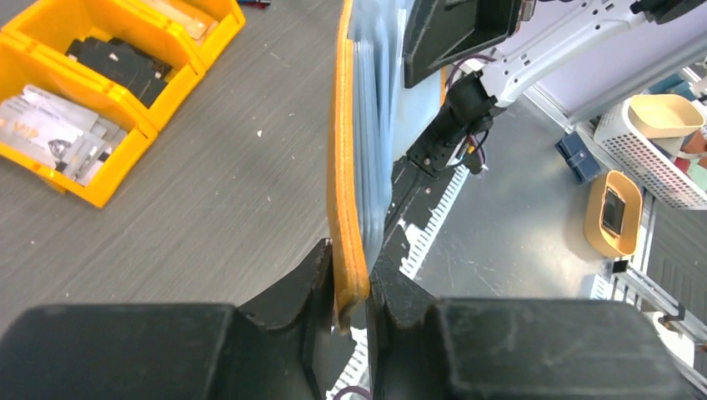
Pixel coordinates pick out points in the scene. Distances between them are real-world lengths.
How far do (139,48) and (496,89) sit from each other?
20.60 inches

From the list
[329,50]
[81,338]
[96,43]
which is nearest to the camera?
[81,338]

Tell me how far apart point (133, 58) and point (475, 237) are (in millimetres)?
598

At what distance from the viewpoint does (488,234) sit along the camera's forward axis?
2.136 feet

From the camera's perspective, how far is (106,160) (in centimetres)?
44.5

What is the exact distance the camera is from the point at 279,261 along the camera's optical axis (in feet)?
1.654

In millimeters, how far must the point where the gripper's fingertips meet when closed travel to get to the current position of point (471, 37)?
115

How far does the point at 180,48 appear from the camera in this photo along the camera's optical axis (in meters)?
0.484

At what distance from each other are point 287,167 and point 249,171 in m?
0.056

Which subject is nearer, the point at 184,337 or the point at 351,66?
the point at 184,337

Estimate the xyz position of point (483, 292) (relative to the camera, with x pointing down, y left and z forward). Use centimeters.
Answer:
(15.4, -22.1, 60.8)

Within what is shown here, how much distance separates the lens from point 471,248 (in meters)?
0.628

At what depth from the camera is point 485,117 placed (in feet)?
1.845

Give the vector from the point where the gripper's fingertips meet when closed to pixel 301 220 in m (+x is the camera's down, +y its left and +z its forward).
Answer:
(0.009, 0.074, 0.385)

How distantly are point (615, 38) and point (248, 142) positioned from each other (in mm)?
715

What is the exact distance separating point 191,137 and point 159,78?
0.089 meters

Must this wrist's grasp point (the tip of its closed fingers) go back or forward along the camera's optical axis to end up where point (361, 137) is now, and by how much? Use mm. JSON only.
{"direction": "back", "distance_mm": 50}

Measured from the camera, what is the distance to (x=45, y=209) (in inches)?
16.68

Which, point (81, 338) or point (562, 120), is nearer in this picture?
point (81, 338)

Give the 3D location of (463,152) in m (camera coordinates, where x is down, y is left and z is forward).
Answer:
(-0.097, -0.213, 0.693)

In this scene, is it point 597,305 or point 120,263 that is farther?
point 120,263

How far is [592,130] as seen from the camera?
0.860 metres

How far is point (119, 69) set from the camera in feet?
1.562

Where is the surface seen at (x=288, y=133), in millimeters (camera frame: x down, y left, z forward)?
(-109, 102, 571)

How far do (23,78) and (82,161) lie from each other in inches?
4.81

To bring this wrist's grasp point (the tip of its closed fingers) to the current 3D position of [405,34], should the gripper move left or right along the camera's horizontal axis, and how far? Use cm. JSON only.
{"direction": "right", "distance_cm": 2.2}

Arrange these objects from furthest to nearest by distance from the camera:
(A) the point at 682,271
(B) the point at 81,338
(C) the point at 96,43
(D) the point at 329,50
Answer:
(A) the point at 682,271, (D) the point at 329,50, (C) the point at 96,43, (B) the point at 81,338
